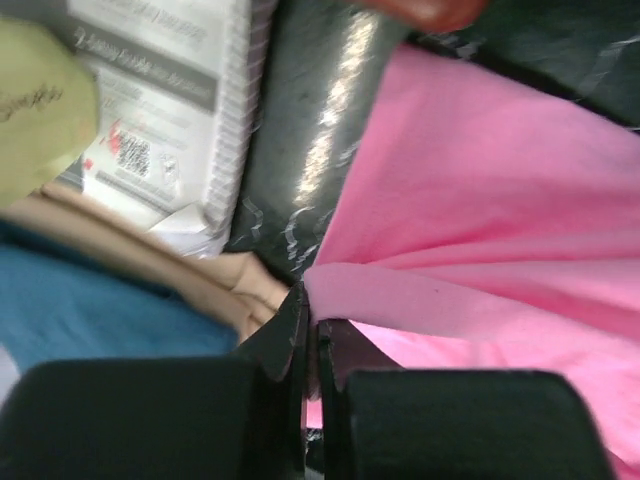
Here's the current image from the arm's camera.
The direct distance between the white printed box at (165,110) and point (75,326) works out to 6 inches.
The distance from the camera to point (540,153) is 6 inches.
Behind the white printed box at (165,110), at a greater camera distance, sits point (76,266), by 2 inches.
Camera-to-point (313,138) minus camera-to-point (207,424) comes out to 6 inches.
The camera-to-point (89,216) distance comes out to 10 inches.
